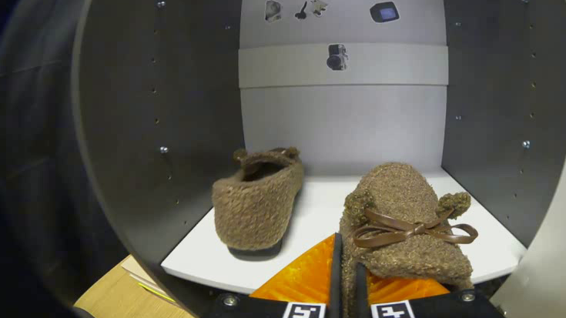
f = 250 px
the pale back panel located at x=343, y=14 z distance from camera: 12.4 in.
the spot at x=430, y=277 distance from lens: 3.4 in.
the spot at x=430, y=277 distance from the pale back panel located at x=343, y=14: 15.3 in.
